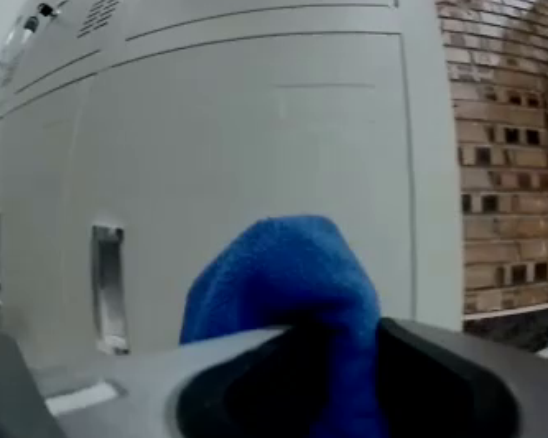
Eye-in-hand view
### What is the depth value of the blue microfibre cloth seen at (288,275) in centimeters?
around 9.1 cm

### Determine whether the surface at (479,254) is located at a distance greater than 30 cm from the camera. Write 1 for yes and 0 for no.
1

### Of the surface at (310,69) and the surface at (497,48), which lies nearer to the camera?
the surface at (310,69)

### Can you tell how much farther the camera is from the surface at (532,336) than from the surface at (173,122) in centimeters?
around 19.5 cm

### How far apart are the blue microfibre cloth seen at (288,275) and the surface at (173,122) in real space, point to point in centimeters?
around 15.2 cm

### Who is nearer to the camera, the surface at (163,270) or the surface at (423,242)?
the surface at (423,242)

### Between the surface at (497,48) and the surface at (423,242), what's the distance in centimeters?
around 80.8 cm

